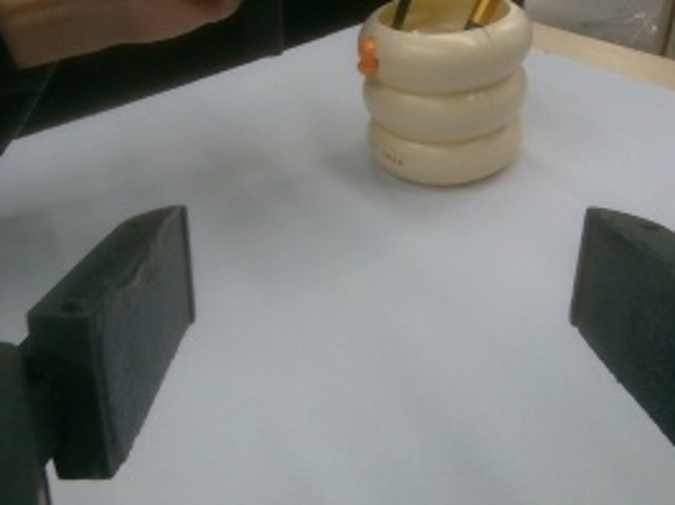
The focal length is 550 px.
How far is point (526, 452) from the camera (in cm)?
21.1
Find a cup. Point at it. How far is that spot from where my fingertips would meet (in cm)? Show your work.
Where the fingertips would meet: pixel (375, 233), depth ≈ 11.2 cm
Cup: pixel (442, 69), depth ≈ 30.4 cm
Forward = object depth − fingertip depth = 30.4 − 11.2 = 19.2 cm
Right of the fingertips ≈ 5.2 cm
Down from the fingertips ≈ -7.9 cm
Total distance = √(forward² + right² + down²) = √(19.2² + 5.2² + (-7.9)²) = 21.4 cm
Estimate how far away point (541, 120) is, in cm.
40.9
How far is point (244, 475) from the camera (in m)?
0.217
